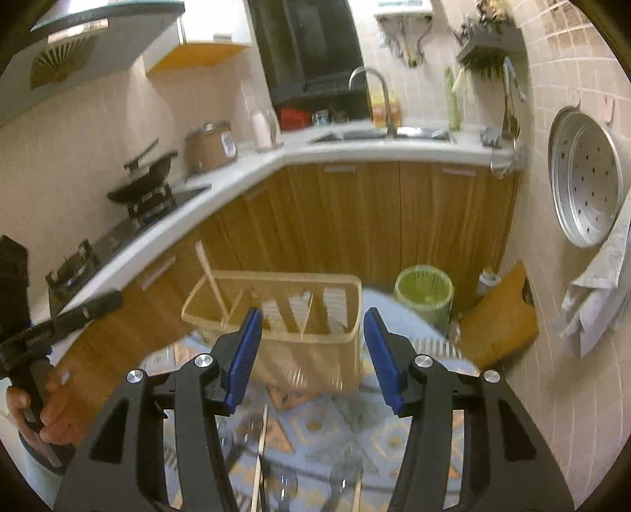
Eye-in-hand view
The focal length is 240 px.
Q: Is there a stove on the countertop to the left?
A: Yes, there is a stove on the left side of the countertop.
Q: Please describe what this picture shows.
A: The picture shows a kitchen with wooden cabinets and a pale countertop, viewed from behind a black two-jawed gripper with blue pads, with a beige plastic basket and several utensils on a patterned surface in front of it.
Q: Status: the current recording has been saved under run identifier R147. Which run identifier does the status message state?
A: The status message states the run identifier R147.
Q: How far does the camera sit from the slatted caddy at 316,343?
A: 19.7 centimeters.
